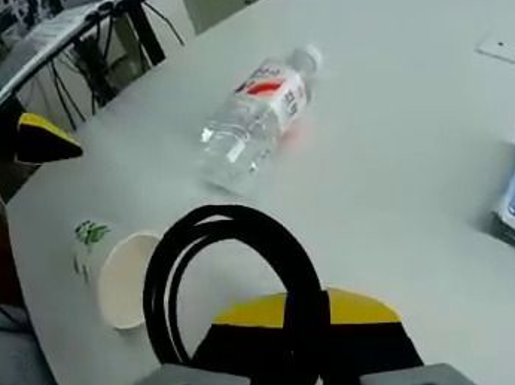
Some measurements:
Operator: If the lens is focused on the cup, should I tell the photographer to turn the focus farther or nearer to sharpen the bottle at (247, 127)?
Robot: Farther.
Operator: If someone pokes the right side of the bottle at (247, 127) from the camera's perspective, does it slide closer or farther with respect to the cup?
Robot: Closer.
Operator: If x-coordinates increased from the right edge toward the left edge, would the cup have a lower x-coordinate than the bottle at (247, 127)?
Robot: No.
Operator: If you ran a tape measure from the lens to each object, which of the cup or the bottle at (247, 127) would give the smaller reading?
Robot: The cup.
